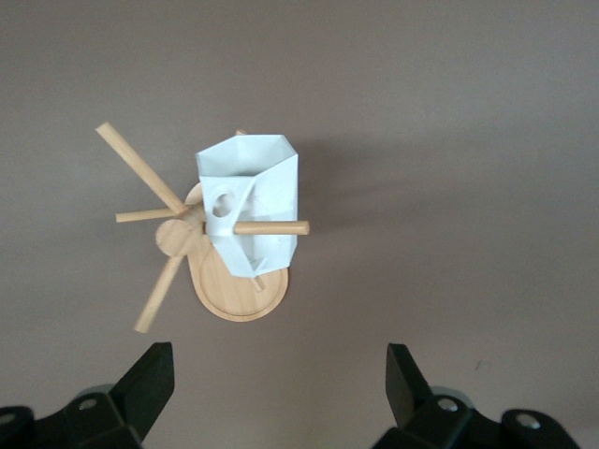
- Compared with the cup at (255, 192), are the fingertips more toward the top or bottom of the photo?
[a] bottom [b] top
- [a]
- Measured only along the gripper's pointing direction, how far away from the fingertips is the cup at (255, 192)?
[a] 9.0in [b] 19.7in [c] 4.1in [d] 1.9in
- [c]
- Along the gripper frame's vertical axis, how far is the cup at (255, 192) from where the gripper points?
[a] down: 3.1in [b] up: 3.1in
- [b]
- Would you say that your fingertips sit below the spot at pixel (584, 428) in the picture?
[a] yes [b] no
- [b]
